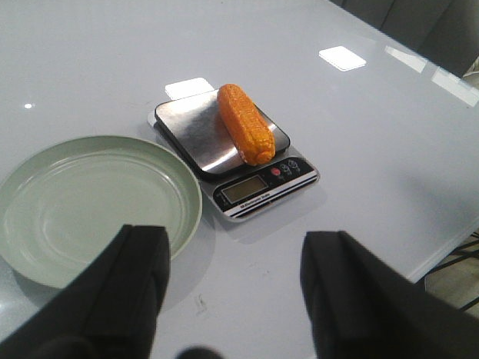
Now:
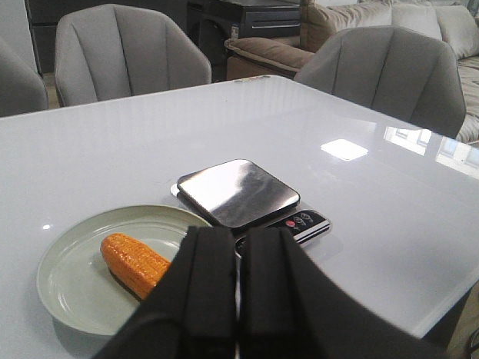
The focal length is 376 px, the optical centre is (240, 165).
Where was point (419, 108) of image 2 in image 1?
[433, 35]
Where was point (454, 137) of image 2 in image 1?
[463, 73]
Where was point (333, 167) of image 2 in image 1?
[330, 102]
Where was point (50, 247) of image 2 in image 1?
[5, 181]
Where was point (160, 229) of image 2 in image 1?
[133, 164]
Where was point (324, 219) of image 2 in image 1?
[312, 169]
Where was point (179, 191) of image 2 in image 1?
[156, 121]
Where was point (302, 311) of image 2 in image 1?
on the gripper
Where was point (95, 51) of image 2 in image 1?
out of view
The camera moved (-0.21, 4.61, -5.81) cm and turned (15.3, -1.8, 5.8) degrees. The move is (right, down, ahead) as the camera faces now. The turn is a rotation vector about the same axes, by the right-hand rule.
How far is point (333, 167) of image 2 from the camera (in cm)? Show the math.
Match in image 1: (330, 102)
Lens distortion: small
Corrected for the turn = (330, 102) rotated by (-15.3, 1.8, -5.8) degrees = (340, 194)
Disparity in y = 194 - 167 = 27 px
Pixels from centre = 194 - 165 = 29 px
Depth = (focal length × move down - pixels from centre × move ahead) / disparity = (376 × 4.61 - 29 × (-5.81)) / 27 = (1733.36 - (-168.49)) / 27 = 1901.85 / 27 = 70.4 cm
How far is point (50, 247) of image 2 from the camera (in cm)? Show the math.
Match in image 1: (5, 181)
Lens distortion: small
Corrected for the turn = (5, 181) rotated by (-15.3, 1.8, -5.8) degrees = (16, 308)
Disparity in y = 308 - 247 = 61 px
Pixels from centre = 308 - 165 = 143 px
Depth = (focal length × move down - pixels from centre × move ahead) / disparity = (376 × 4.61 - 143 × (-5.81)) / 61 = (1733.36 - (-830.83)) / 61 = 2564.19 / 61 = 42.0 cm
